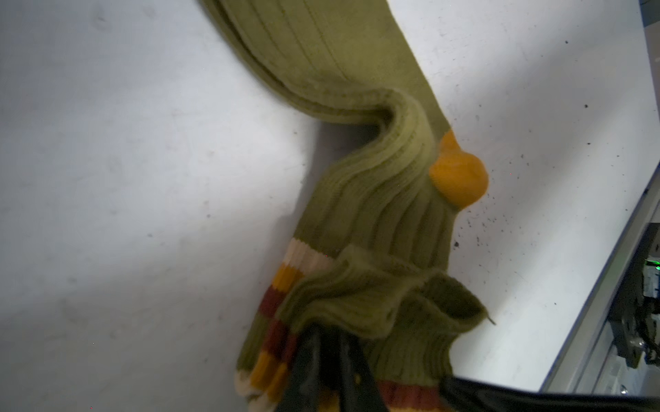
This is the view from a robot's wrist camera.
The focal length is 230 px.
I want to know how far the point at (135, 305) is from the camera. Round it. Tell me briefly.
Answer:
0.07 metres or so.
Quick one: how much further out is the point at (513, 122) than the point at (102, 21)? Round it. Answer in a sentence.
Answer:
The gap is 0.11 metres.
Estimate the camera's range to the point at (209, 156). Round it. Tell me briefly.
Answer:
Maybe 0.08 metres.
Not the pixel distance, the real one: how far is the point at (252, 107) from the point at (135, 305)? Round it. Answer in a sentence.
Answer:
I'd say 0.07 metres.
